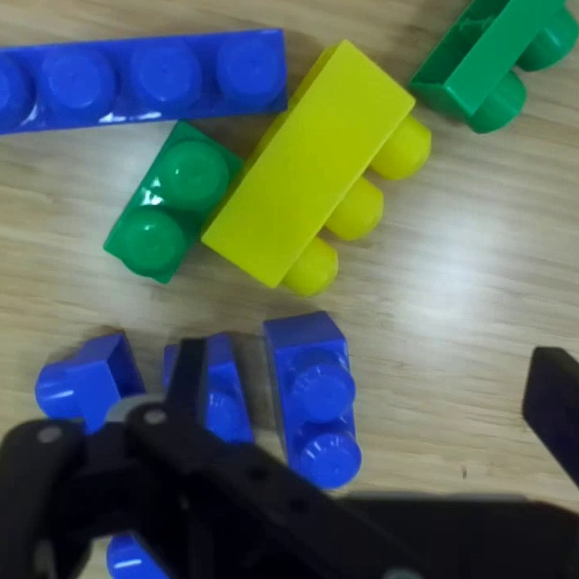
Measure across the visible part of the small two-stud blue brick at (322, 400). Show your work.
Real span: about 3.4 cm
Opposite edges: (276, 408), (355, 395)
Span in pixels = sqrt((355 - 276)^2 + (408 - 395)^2) = 80 px
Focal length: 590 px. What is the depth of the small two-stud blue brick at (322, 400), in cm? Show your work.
Distance from the camera = focal length * real span / span in pixels = 590 * 3.4 / 80 = 25.1 cm
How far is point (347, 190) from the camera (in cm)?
23.8
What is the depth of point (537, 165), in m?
0.28
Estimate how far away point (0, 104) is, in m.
0.21
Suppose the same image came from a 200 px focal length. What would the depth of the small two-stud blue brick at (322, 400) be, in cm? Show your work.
Distance from the camera = focal length * real span / span in pixels = 200 * 3.4 / 80 = 8.5 cm
